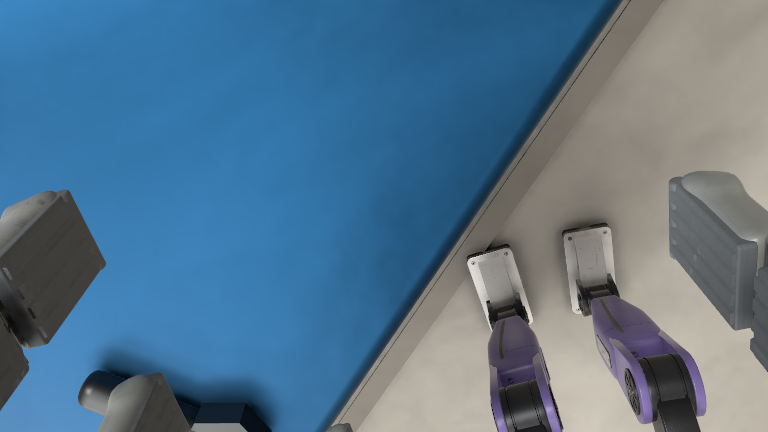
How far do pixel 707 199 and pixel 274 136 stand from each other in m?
0.239

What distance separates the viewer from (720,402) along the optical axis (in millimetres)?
1555

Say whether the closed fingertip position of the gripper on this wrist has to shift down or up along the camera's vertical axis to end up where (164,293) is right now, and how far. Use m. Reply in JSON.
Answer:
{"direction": "down", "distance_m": 0.033}

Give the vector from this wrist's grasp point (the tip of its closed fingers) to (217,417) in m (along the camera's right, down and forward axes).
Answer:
(-0.105, 0.112, 0.248)

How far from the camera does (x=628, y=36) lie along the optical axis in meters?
1.174

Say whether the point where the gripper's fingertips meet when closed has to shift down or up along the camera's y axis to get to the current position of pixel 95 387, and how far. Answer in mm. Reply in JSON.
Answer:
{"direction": "down", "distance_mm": 91}

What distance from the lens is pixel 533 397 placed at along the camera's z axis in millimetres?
942

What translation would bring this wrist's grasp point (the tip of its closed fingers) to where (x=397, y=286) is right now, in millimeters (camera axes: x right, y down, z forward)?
(6, 28, 218)

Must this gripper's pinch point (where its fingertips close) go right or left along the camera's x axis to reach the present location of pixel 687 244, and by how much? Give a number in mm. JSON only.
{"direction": "right", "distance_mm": 63}

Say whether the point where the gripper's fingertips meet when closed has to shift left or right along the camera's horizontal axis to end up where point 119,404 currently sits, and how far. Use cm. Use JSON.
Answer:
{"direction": "left", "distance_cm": 6.6}

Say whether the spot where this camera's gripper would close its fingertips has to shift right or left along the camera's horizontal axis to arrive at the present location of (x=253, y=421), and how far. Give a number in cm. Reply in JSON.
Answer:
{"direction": "left", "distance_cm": 8.5}

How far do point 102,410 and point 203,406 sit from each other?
0.194 feet

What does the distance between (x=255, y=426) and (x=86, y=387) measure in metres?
0.104

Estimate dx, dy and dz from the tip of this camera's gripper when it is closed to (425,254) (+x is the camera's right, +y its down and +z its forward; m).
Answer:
(0.021, 0.009, 0.208)

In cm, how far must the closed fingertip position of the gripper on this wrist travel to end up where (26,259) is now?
7.6

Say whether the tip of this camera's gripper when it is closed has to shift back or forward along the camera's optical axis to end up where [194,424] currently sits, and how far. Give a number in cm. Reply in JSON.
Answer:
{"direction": "forward", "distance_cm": 24.4}

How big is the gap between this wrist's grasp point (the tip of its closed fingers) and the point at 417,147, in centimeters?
18.7

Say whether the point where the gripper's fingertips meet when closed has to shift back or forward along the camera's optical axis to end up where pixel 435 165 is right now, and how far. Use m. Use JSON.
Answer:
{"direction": "forward", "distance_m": 0.184}

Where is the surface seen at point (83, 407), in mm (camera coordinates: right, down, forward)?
(-196, 125, 421)

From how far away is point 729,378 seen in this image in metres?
1.522
